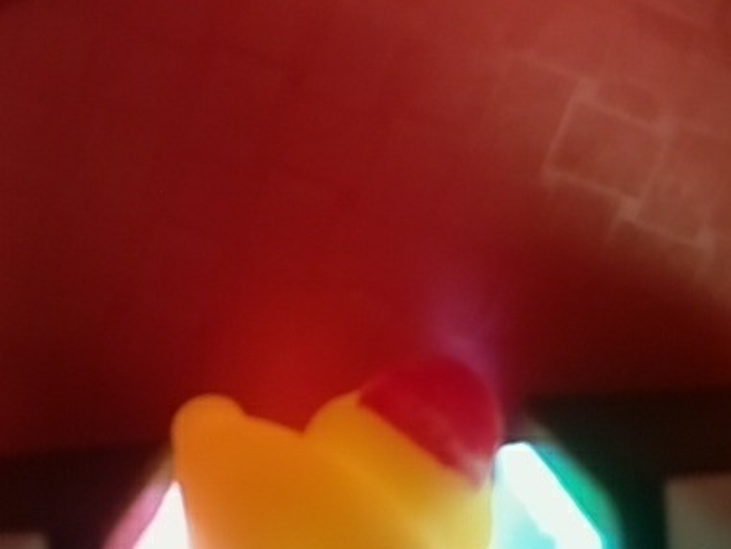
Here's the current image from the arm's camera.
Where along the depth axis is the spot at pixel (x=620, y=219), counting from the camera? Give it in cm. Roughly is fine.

6

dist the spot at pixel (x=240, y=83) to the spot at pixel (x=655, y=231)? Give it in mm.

41

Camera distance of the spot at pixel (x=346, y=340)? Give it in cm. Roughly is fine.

6

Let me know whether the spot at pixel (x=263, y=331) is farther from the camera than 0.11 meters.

Nope.

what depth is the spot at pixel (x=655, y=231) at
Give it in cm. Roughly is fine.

6

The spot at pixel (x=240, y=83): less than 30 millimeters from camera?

Nope.

